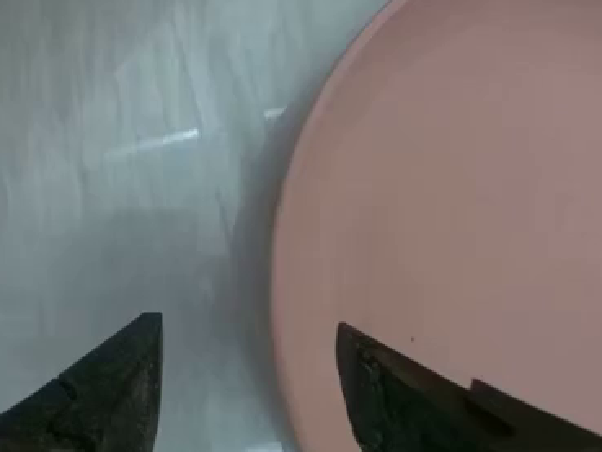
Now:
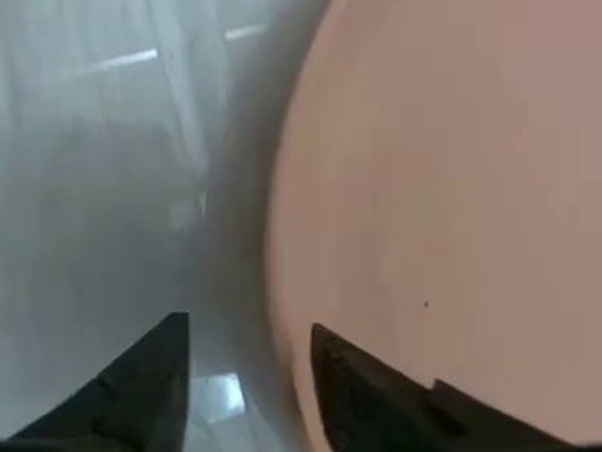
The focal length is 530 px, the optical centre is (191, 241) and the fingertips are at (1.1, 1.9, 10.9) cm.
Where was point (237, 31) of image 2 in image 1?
[268, 112]
